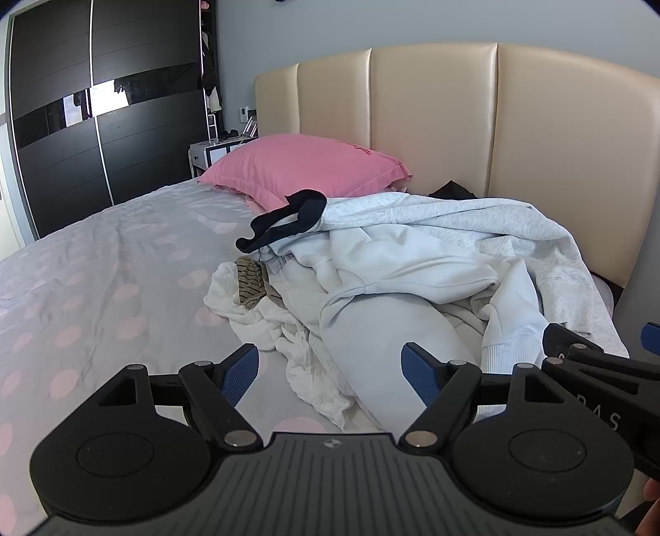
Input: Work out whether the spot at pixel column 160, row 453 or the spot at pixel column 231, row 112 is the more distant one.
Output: the spot at pixel column 231, row 112
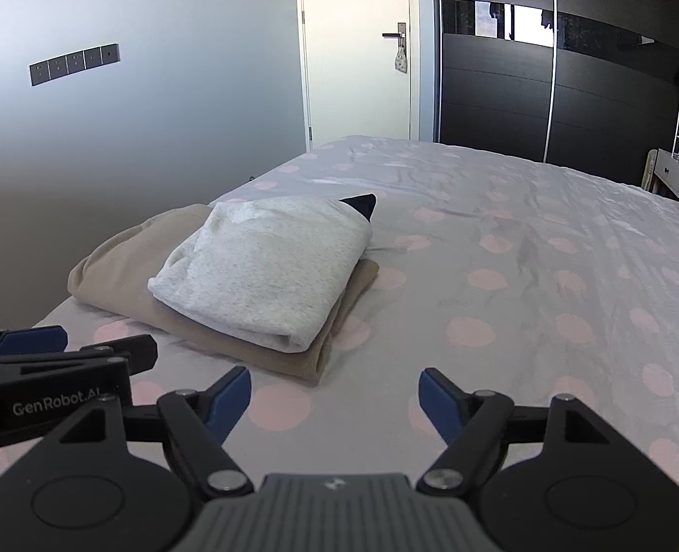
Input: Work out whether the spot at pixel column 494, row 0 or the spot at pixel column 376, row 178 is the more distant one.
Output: the spot at pixel column 494, row 0
